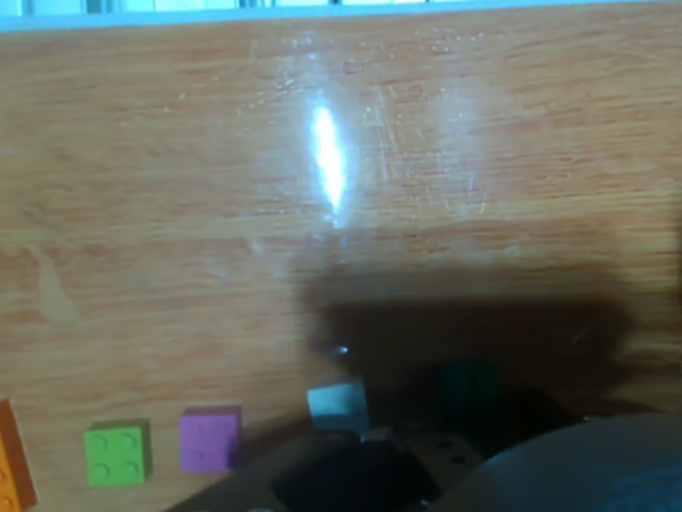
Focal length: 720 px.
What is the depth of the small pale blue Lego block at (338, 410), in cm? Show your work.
Physical span ≈ 1.5 cm
Edges: (312, 416), (365, 405)
Span in pixels = √((365 − 312)² + (416 − 405)²) = 54 px
Distance from the camera = focal length × physical span ÷ span in pixels = 720 × 1.5 ÷ 54 = 20.0 cm
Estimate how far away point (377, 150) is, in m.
0.21
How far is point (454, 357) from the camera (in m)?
0.21
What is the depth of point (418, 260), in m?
0.21
